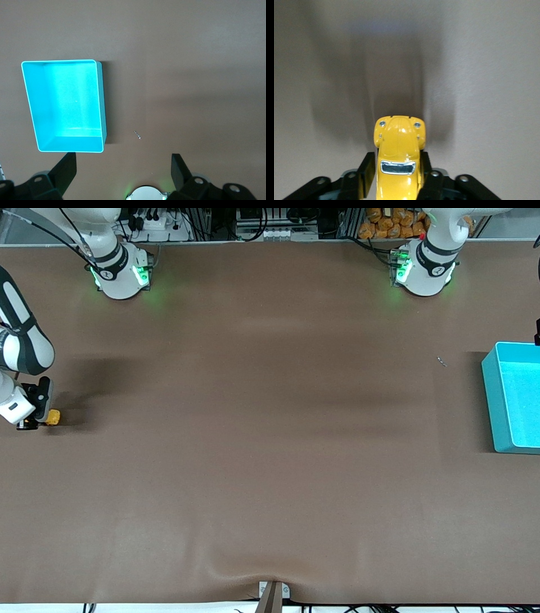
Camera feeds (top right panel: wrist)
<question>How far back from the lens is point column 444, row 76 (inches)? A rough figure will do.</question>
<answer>It's 6 inches away.</answer>
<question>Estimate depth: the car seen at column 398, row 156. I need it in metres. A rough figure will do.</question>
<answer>Around 0.13 metres.</answer>
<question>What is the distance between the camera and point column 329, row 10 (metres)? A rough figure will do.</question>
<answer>About 0.14 metres.</answer>
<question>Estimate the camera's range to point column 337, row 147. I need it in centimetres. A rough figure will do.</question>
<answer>Roughly 16 centimetres from the viewpoint.</answer>
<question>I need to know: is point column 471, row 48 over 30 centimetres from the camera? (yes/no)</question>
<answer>No</answer>
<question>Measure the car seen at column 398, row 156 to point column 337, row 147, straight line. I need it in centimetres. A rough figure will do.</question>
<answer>Looks like 7 centimetres.</answer>
